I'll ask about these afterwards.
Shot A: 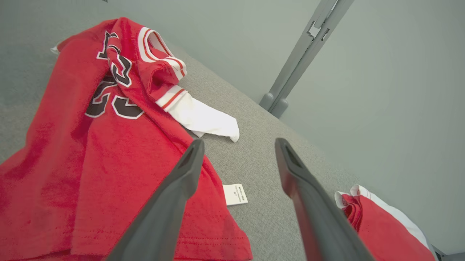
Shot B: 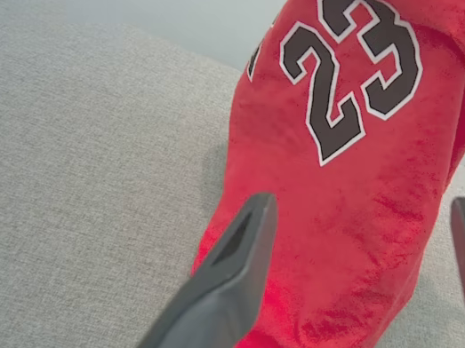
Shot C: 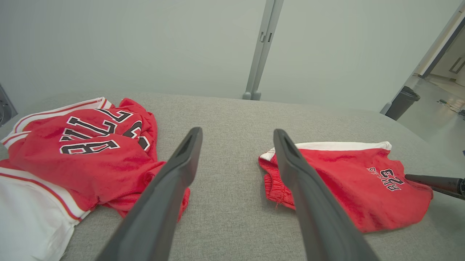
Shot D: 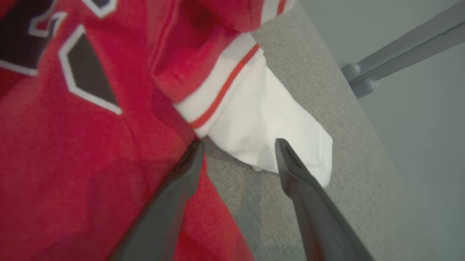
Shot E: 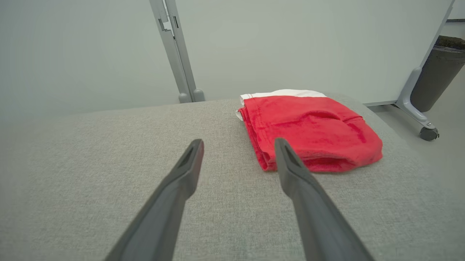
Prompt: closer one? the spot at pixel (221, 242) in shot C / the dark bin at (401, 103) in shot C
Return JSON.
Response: {"estimate": "spot at pixel (221, 242) in shot C"}

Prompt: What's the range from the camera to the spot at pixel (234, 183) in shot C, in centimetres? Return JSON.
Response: {"estimate_cm": 26.0}

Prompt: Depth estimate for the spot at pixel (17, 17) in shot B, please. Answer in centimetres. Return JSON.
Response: {"estimate_cm": 44.8}

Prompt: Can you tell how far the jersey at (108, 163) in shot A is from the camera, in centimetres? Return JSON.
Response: {"estimate_cm": 16.3}

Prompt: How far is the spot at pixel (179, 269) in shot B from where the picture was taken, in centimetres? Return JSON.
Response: {"estimate_cm": 28.4}

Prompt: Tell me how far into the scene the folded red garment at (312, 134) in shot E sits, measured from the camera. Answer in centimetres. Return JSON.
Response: {"estimate_cm": 22.3}

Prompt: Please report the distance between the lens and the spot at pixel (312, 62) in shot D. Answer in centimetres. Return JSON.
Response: {"estimate_cm": 15.9}

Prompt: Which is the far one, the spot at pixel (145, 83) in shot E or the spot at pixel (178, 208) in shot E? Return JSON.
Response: {"estimate": "spot at pixel (145, 83) in shot E"}

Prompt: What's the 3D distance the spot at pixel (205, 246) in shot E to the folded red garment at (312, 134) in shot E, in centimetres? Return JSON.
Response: {"estimate_cm": 17.2}

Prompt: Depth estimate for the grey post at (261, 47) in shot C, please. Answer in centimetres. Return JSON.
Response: {"estimate_cm": 70.7}

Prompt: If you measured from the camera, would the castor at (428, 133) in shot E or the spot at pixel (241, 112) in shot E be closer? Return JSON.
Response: {"estimate": "spot at pixel (241, 112) in shot E"}

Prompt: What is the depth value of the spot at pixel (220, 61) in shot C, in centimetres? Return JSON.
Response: {"estimate_cm": 70.6}

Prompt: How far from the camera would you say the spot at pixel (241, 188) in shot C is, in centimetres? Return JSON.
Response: {"estimate_cm": 25.7}

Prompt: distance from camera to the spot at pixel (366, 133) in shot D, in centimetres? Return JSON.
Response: {"estimate_cm": 17.3}

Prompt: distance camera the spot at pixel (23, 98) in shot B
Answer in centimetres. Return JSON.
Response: {"estimate_cm": 36.2}

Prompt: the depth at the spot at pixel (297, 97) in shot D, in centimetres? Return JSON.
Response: {"estimate_cm": 14.0}

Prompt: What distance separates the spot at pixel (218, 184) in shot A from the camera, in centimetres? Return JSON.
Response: {"estimate_cm": 20.2}

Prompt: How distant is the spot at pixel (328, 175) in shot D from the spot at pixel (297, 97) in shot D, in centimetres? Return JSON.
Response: {"estimate_cm": 6.4}

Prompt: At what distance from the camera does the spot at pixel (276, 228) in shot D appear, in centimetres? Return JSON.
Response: {"estimate_cm": 10.7}

